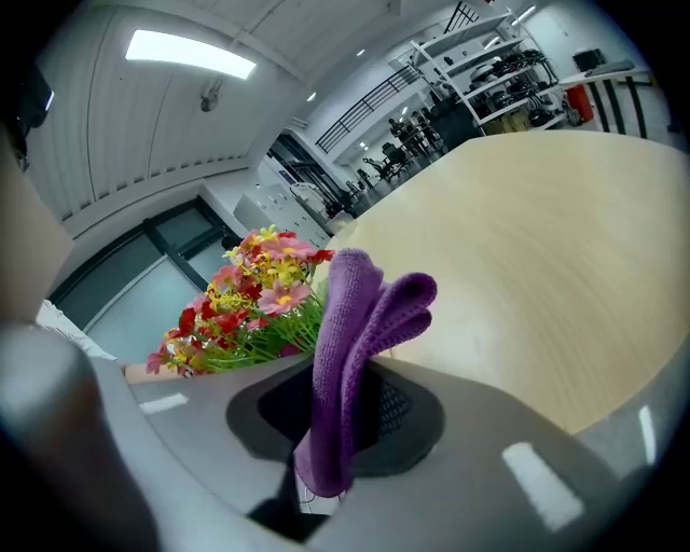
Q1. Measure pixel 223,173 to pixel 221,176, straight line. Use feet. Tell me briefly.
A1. Roughly 0.3 feet in a straight line.

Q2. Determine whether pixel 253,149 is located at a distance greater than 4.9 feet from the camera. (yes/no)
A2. Yes

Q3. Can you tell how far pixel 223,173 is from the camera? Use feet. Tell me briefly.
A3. 7.2 feet.

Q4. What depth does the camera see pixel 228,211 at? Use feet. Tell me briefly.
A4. 6.6 feet, roughly.

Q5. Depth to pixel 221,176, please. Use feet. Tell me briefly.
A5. Its depth is about 7.0 feet.

